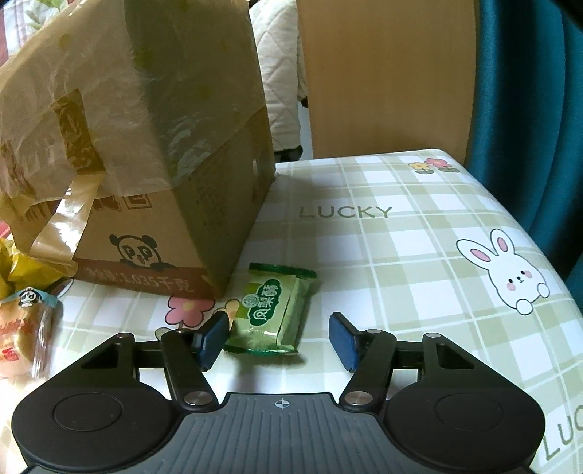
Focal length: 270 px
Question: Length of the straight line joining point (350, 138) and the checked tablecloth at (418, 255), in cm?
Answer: 36.7 centimetres

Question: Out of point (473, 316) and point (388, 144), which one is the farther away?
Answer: Point (388, 144)

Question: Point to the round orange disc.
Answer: Not visible

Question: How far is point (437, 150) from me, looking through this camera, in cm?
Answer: 37.3 centimetres

